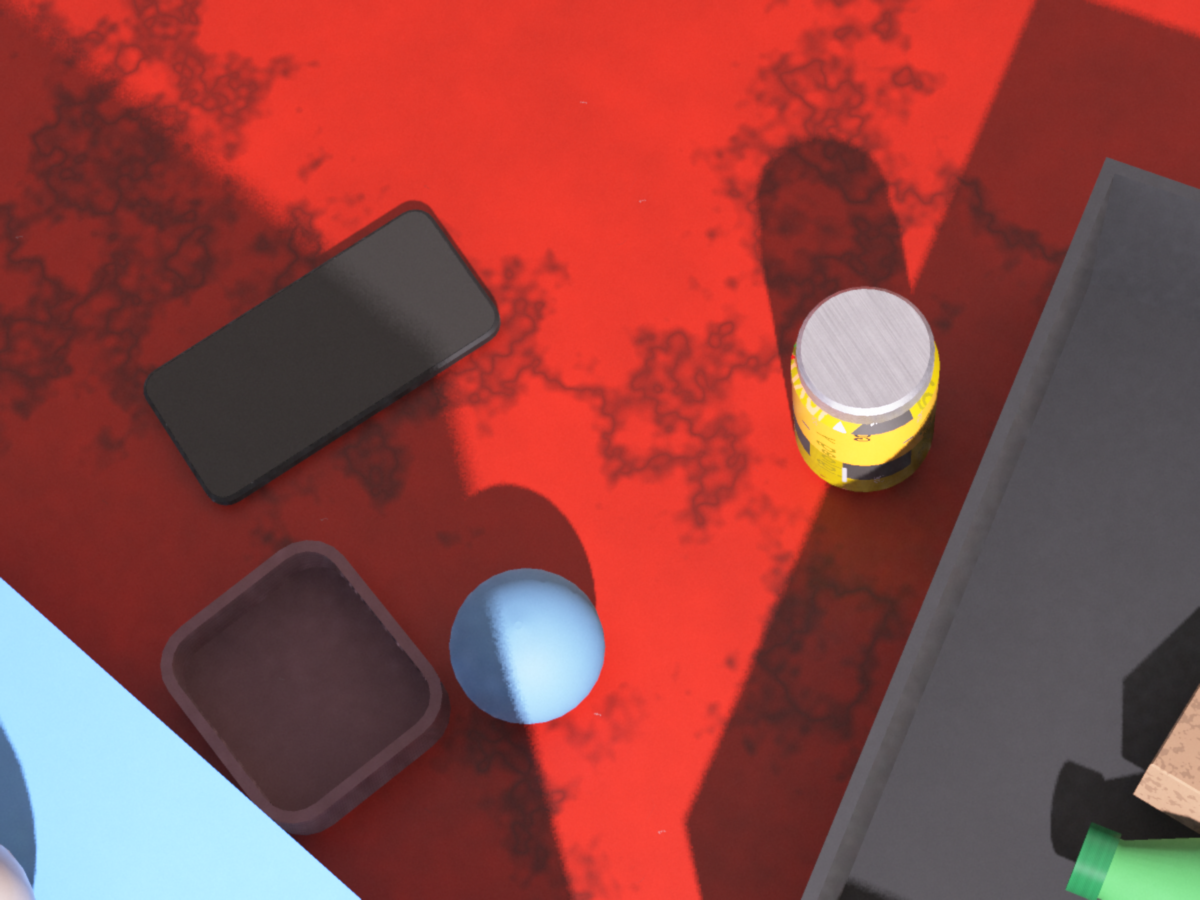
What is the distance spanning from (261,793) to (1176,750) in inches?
15.16

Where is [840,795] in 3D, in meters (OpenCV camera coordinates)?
(0.103, 0.148, 1.132)

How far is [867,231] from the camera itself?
3.994ft

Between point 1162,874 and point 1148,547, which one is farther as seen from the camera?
point 1148,547

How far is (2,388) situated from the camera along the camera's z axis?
1230 mm

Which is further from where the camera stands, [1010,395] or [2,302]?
[2,302]

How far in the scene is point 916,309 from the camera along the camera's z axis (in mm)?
1095

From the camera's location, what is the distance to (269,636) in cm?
117.5

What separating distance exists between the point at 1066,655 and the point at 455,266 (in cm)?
33.0

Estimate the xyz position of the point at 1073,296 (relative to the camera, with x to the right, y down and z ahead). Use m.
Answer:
(0.202, -0.065, 1.123)

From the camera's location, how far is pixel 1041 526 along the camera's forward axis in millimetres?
1161

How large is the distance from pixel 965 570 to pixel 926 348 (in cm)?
9.7

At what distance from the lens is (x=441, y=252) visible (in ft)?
4.016

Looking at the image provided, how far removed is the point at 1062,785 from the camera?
112.2 centimetres

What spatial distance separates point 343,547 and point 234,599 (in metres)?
0.059

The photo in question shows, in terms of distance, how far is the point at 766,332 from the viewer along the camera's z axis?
1205 millimetres

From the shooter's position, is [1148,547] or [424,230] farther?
[424,230]
